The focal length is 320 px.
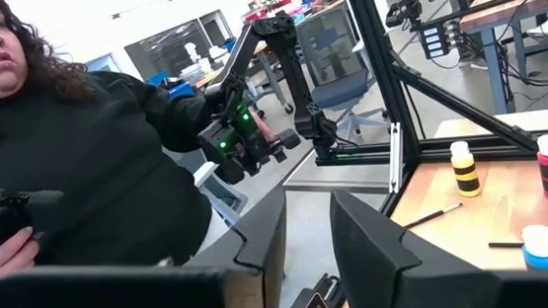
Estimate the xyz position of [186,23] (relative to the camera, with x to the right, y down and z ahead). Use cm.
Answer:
(-131.4, -196.0, 477.7)

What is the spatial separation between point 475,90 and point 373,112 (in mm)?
838

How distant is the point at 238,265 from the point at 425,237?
550mm

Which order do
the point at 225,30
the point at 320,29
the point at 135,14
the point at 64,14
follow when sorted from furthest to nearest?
the point at 225,30 → the point at 135,14 → the point at 64,14 → the point at 320,29

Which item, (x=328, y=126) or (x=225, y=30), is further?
(x=225, y=30)

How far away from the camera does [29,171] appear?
1.578 feet

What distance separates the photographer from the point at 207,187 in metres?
1.564

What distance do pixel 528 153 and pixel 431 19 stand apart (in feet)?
5.124

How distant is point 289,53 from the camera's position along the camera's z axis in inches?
28.56

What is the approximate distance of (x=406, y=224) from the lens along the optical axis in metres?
0.575

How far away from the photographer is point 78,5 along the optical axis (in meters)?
3.939

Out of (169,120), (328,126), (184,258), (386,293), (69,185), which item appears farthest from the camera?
(328,126)

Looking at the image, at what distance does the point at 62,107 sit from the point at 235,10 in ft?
17.191

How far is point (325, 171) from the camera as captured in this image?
2.660 metres

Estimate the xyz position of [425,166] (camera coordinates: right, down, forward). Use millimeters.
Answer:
(334, 27, 699)

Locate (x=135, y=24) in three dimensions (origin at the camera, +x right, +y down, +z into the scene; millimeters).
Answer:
(-1880, -1768, 4347)

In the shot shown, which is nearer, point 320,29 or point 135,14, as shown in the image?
point 320,29

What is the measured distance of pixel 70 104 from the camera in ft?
1.804

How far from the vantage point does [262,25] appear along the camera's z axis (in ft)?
2.186

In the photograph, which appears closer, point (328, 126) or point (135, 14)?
point (328, 126)

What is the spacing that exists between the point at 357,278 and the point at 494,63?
1.921 metres

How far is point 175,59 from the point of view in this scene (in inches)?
185.03

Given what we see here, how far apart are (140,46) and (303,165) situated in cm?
302.2
